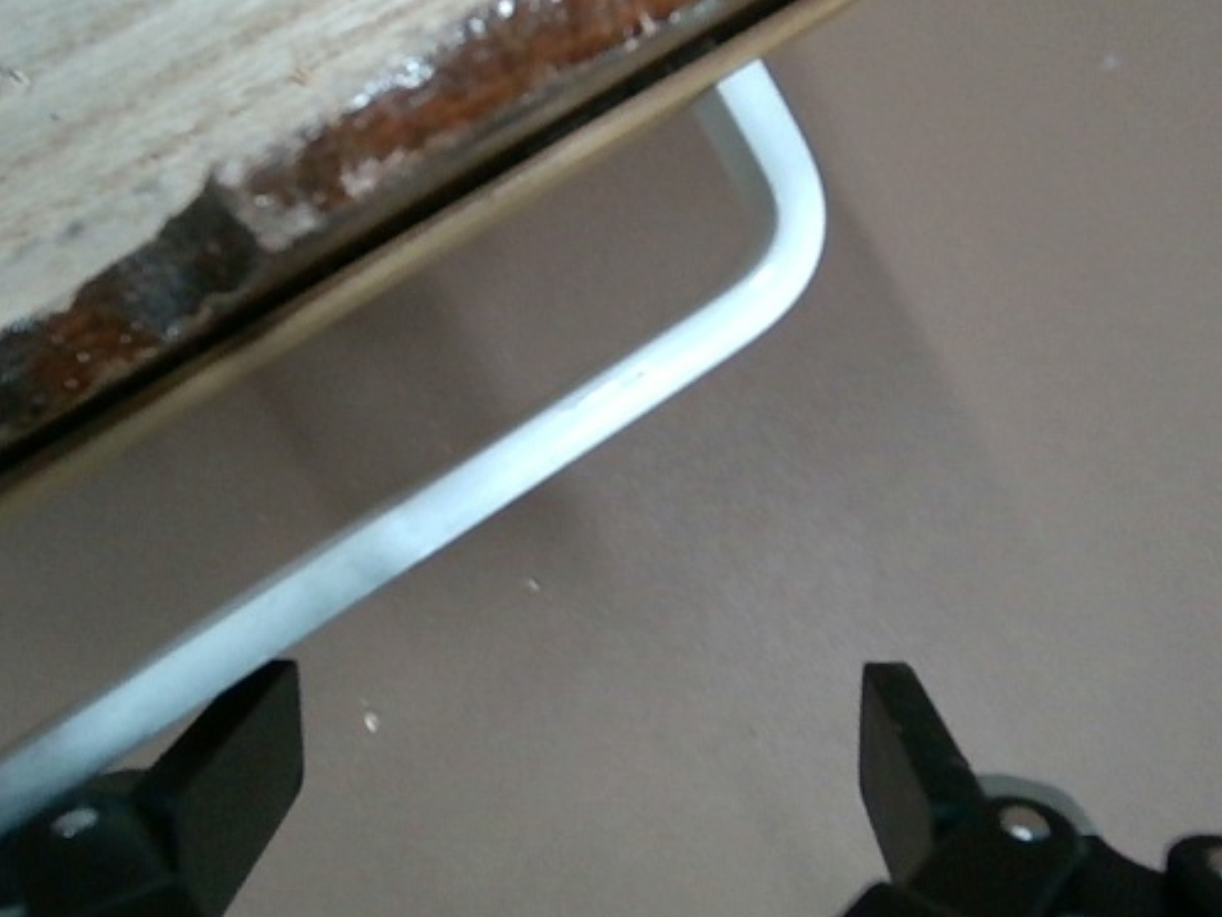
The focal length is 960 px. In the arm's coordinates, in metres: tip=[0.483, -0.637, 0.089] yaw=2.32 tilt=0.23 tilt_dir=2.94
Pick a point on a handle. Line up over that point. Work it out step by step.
Handle: at (585, 420)
Spot straight below the gripper: (536, 599)
Gap right in the image ≈ -0.003 m
Gap up in the image ≈ 0.052 m
Image right, in the arm's axes = (cos(yaw), sin(yaw)) = (cos(2.32), sin(2.32)) = (-0.681, 0.732)
Image up, in the arm's axes = (-sin(yaw), cos(yaw)) = (-0.732, -0.681)
Move = gap right × image right + gap up × image up = -0.003 × (-0.681, 0.732) + 0.052 × (-0.732, -0.681) = (-0.036, -0.038) m
New position = tip + move = (0.483, -0.637) + (-0.036, -0.038) = (0.447, -0.675) m
Distance to move = √((-0.036)² + (-0.038)²) = 0.052 m
Lined up already (within 0.02 m)? 0.052 ≥ 0.02, so no
